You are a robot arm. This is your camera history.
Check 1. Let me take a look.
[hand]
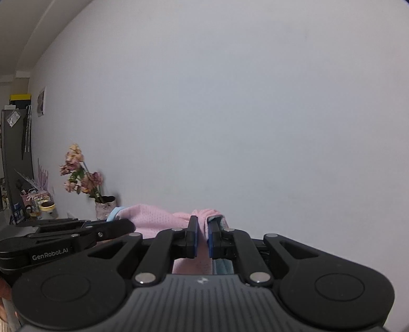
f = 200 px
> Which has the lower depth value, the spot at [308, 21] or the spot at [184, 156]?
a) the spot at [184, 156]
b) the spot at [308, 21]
b)
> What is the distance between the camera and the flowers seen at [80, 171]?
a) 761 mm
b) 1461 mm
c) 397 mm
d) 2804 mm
a)
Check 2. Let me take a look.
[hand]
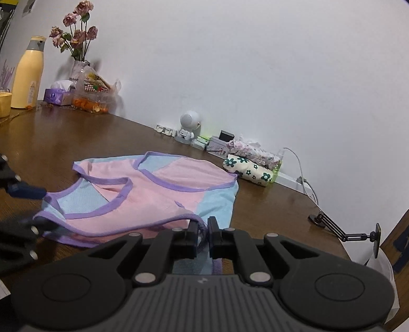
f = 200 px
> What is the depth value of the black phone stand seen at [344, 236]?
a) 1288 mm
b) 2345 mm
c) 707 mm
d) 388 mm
d)
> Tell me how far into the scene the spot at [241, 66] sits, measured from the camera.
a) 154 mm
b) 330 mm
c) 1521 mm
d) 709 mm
d)
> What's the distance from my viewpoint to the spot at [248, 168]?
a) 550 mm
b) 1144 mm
a)
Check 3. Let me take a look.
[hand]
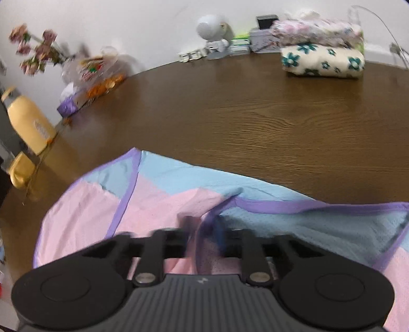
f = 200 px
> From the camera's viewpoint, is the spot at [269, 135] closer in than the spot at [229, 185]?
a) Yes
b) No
b)
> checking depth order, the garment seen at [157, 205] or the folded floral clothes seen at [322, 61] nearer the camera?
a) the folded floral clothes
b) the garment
b)
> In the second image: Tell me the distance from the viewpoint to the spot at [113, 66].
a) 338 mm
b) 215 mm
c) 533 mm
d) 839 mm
d)
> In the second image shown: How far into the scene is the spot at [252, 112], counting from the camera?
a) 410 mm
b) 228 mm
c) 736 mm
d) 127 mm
c)
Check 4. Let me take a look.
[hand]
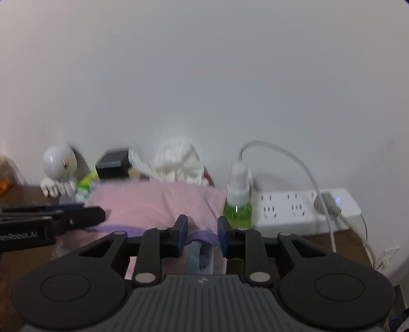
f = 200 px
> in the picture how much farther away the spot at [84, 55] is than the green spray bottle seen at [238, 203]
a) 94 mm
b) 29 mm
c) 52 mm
c)
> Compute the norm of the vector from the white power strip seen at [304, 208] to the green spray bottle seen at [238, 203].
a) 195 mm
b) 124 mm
b)
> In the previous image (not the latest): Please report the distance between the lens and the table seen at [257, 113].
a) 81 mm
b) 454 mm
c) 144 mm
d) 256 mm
d)
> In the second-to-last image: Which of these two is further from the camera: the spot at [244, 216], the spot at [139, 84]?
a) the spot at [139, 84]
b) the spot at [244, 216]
a)
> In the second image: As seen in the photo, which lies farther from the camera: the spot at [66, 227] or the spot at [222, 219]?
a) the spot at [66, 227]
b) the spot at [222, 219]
b)
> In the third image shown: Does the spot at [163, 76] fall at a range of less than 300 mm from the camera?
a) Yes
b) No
b)
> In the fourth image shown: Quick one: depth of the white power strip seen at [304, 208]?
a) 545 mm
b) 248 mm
b)
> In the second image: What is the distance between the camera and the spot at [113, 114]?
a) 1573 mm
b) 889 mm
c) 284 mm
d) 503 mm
b)
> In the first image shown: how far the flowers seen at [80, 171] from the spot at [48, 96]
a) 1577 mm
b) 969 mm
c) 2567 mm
a)
